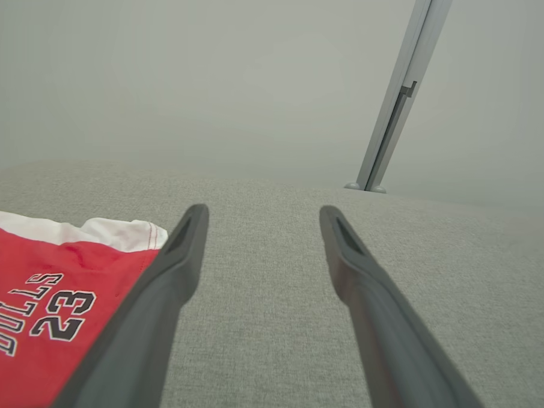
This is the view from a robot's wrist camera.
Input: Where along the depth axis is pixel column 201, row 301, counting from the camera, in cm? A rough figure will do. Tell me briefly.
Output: Looks like 23 centimetres.
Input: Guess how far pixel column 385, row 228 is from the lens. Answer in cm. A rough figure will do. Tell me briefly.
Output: Depth: 35 centimetres.
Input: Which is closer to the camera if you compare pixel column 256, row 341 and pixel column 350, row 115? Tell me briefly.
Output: Pixel column 256, row 341 sits closer.
